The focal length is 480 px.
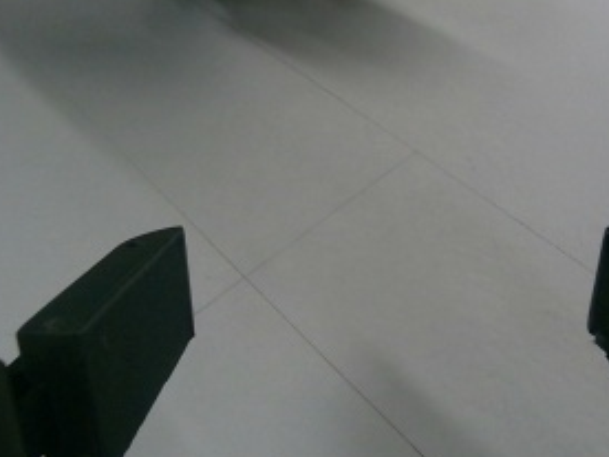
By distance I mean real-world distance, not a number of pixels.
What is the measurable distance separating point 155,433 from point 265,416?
1.20 inches

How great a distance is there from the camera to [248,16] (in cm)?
26.9

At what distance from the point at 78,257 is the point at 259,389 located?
82mm

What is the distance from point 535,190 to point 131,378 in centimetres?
17.2

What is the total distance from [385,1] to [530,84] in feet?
0.339

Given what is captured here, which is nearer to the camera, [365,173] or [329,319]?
[329,319]

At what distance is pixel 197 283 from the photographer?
0.550 feet

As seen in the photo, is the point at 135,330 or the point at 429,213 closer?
the point at 135,330

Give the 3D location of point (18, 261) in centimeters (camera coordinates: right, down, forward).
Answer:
(-9.8, 1.1, 17.4)

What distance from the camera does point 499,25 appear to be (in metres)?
0.266

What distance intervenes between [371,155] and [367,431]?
4.42 inches

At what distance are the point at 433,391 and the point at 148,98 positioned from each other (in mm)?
177

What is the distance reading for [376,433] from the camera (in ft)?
0.447

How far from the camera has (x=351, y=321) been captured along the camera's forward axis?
158 mm

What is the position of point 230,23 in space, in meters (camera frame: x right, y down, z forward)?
(-0.040, -0.113, 0.265)

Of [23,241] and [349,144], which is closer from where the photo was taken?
[23,241]

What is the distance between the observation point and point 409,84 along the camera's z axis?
0.233 m

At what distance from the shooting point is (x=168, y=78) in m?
0.236

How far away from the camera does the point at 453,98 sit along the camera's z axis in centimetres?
22.8

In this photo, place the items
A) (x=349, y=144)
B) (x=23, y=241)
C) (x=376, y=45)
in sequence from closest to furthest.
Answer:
(x=23, y=241)
(x=349, y=144)
(x=376, y=45)

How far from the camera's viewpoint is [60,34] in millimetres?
256

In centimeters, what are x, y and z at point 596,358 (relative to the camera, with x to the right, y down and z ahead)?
(9.5, 4.2, 14.8)

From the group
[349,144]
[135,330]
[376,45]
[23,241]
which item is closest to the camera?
[135,330]
